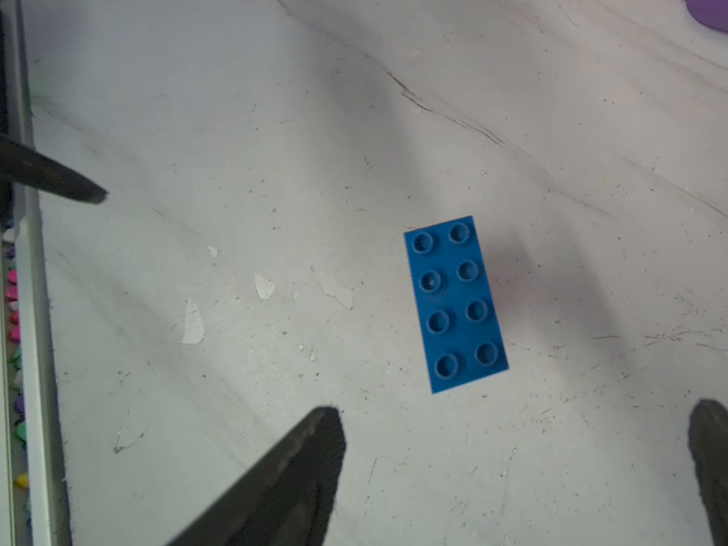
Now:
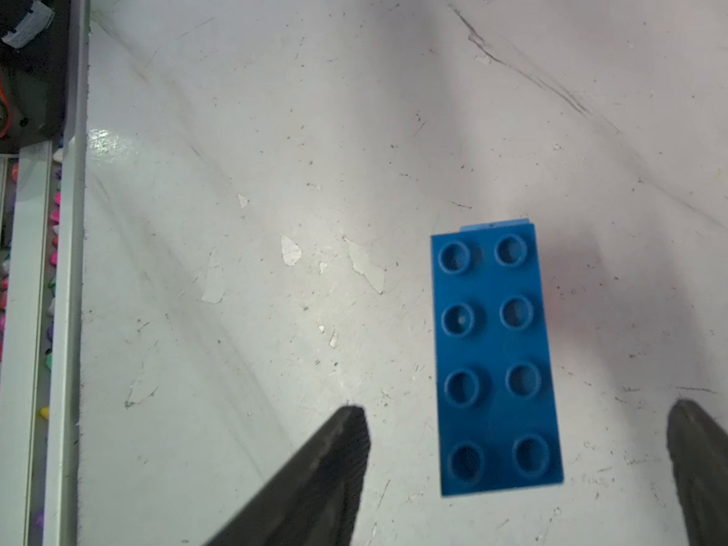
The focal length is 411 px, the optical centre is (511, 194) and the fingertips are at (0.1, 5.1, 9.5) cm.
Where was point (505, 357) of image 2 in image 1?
[463, 299]
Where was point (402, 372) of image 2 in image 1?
[377, 369]
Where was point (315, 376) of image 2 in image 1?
[300, 388]
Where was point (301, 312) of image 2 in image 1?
[281, 337]
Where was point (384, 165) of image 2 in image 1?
[341, 203]
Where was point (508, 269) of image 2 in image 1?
[458, 245]
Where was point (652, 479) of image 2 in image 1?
[582, 410]
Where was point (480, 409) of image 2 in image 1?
[451, 332]
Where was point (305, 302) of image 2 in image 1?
[283, 328]
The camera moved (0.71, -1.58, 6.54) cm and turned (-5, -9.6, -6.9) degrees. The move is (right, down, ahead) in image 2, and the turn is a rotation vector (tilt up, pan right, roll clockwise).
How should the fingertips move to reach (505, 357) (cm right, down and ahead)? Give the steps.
Same point in image 1: (463, 299)
Lens distortion: small
Without the rotation = (463, 299) rotated by (5, 9.6, 6.9) degrees = (522, 259)
Parallax in y = 259 - 357 = -98 px
Pixels from centre = 259 - 194 = 65 px
Depth = (focal length · move down - pixels from centre · move ahead) / parallax = (411 · (-1.58) - 65 · 6.54) / (-98) = (-649.38 - 425.1) / (-98) = -1074.48 / (-98) = 11.0 cm
Right of the camera ≈ -0.2 cm
Down from the camera ≈ 4.0 cm
From the fingertips = (right, down, depth) - fingertips = (-0.2, 4.0, 11.0) - (0.1, 5.1, 9.5) = (-0.3, -1.1, 1.5) cm
Is that point where the fingertips would close? no
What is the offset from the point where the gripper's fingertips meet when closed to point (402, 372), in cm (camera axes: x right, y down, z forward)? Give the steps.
Same point in image 1: (377, 369)
Lens distortion: small
Without the rotation = (377, 369) rotated by (5, 9.6, 6.9) degrees = (436, 310)
Parallax in y = 310 - 372 = -62 px
Pixels from centre = 310 - 194 = 116 px
Depth = (focal length · move down - pixels from centre · move ahead) / parallax = (411 · (-1.58) - 116 · 6.54) / (-62) = (-649.38 - 758.64) / (-62) = -1408.02 / (-62) = 22.7 cm
Right of the camera ≈ -6.0 cm
Down from the camera ≈ 9.2 cm
From the fingertips = (right, down, depth) - fingertips = (-6.0, 9.2, 22.7) - (0.1, 5.1, 9.5) = (-6.1, 4.1, 13.2) cm
Is that point where the fingertips would close? no
